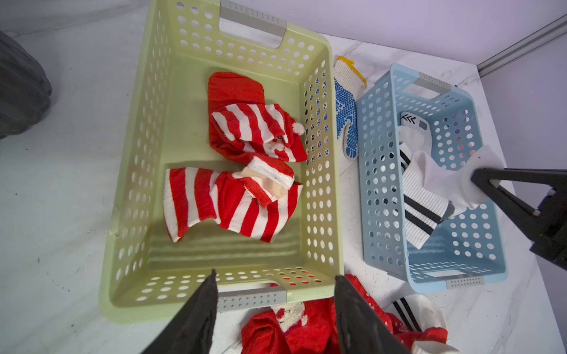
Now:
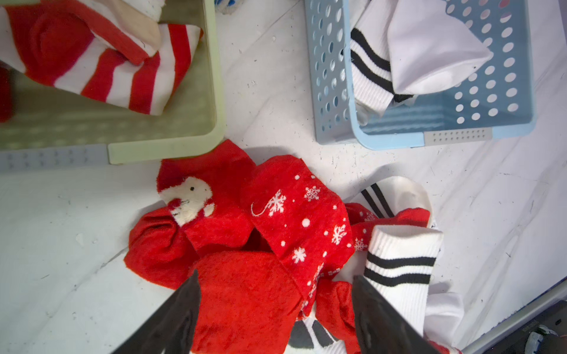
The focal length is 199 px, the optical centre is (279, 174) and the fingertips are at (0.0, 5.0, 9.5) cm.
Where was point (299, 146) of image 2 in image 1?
[353, 264]
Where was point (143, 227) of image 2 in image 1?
[254, 328]
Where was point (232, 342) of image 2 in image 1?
out of view
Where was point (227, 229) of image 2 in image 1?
[314, 336]
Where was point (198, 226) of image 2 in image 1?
[294, 332]
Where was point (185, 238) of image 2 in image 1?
[284, 341]
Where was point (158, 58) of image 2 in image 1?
[276, 203]
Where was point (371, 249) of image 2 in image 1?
out of view
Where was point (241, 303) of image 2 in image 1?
out of view
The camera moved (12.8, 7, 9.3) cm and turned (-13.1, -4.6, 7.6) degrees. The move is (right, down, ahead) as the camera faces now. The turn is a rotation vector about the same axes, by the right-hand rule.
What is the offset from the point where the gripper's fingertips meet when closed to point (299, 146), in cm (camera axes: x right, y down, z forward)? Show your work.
In image 1: (353, 264)
Lens distortion: small
Corrected for the turn = (353, 264) rotated by (13.1, 4.6, -7.6) degrees = (374, 205)
Shift in x = 374 − 299 = 75 px
Pixels from centre = 374 − 279 = 95 px
Depth = (focal length × move right − pixels from centre × move ahead) / shift = (199 × 12.8 − 95 × 9.3) / 75 = (2547.2 − 883.5) / 75 = 1663.7 / 75 = 22.2 cm
Right of the camera ≈ 2.3 cm
Down from the camera ≈ -2.9 cm
Offset = (right, down, depth) − fingertips = (2.3, -2.9, 22.2) − (0.0, 5.0, 9.5) = (2.3, -7.9, 12.7) cm
Between the fingers? no
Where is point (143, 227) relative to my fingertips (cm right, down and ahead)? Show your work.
In image 1: (254, 328)
Lens distortion: small
Corrected for the turn = (254, 328) rotated by (13.1, 4.6, -7.6) degrees = (287, 266)
Shift in x = 287 − 143 = 144 px
Pixels from centre = 287 − 279 = 8 px
Depth = (focal length × move right − pixels from centre × move ahead) / shift = (199 × 12.8 − 8 × 9.3) / 144 = (2547.2 − 74.4) / 144 = 2472.8 / 144 = 17.2 cm
Right of the camera ≈ -11.7 cm
Down from the camera ≈ 4.3 cm
Offset = (right, down, depth) − fingertips = (-11.7, 4.3, 17.2) − (0.0, 5.0, 9.5) = (-11.7, -0.7, 7.7) cm
Between the fingers? no
